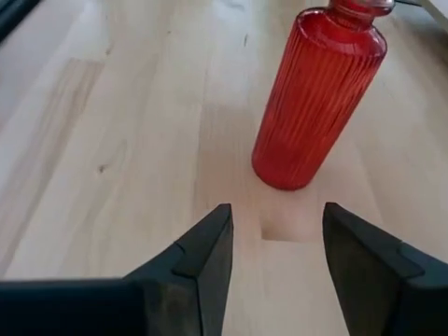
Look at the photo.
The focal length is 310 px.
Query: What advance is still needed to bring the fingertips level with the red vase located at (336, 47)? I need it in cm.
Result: 7 cm.
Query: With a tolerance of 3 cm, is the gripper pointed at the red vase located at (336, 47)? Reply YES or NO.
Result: NO.
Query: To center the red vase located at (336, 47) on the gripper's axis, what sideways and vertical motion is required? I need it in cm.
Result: 3 cm right, 6 cm up.
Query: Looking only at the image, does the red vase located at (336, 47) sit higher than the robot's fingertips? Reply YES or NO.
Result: YES.
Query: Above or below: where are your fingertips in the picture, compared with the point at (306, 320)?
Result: Above.
